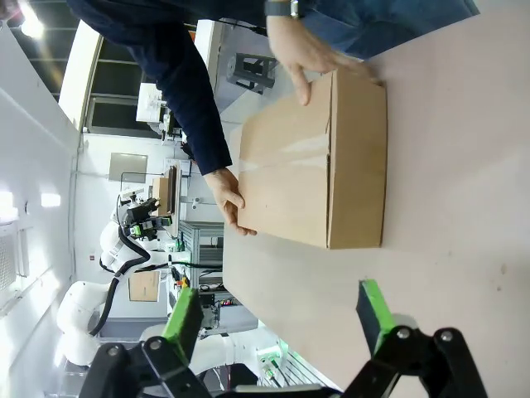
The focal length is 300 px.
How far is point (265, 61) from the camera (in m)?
2.674
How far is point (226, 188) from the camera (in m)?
0.667
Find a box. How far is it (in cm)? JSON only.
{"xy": [320, 175], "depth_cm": 38.9}
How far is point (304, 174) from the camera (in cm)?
42.3
